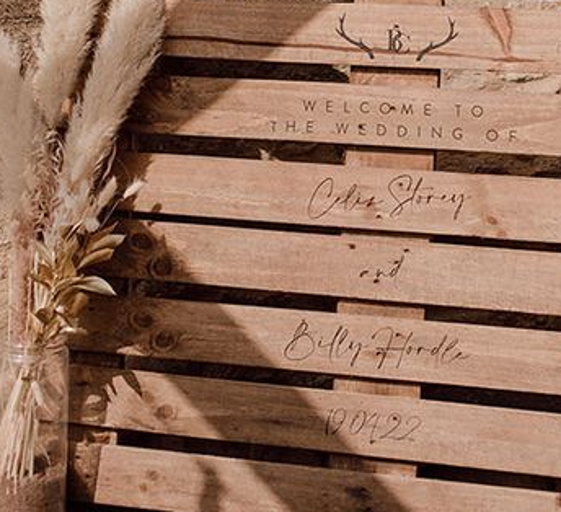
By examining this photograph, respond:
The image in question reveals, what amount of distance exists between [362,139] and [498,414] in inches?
28.8

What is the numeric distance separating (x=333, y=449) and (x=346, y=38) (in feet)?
3.27

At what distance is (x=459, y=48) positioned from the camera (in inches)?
145

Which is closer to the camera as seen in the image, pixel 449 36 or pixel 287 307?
pixel 449 36

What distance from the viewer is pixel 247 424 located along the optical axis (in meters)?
3.88

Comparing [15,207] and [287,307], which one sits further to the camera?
[287,307]

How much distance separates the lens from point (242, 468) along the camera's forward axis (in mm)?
3876

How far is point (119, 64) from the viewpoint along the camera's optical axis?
3.66 metres

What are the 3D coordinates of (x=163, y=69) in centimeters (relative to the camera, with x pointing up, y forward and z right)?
(47, 391, -29)

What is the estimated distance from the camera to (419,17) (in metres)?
3.69

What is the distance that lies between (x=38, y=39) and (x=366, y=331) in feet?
3.56

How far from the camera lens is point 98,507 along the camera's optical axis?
159 inches

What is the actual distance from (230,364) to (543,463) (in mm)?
806

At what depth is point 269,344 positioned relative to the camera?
385 cm

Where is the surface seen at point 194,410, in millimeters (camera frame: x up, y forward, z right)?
(-382, 3911, -212)

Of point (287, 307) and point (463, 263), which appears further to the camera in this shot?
point (287, 307)

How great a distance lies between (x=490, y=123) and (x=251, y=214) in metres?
0.63

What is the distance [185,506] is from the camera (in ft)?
12.9

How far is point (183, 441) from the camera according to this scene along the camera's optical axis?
4146 mm

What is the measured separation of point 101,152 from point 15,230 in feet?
0.97

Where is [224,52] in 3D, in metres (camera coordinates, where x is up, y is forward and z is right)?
(0.50, 3.84, -0.14)
